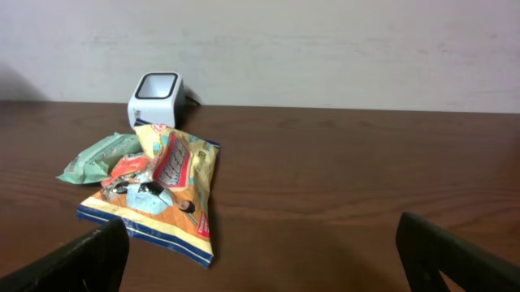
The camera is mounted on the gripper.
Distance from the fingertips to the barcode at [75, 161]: 36.3 centimetres.
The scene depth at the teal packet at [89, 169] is 34.8 centimetres.
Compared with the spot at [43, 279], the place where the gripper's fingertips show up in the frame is higher.
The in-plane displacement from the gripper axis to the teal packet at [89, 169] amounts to 22.5 centimetres to the left and 10.3 centimetres down.
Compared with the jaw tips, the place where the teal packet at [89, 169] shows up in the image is higher.
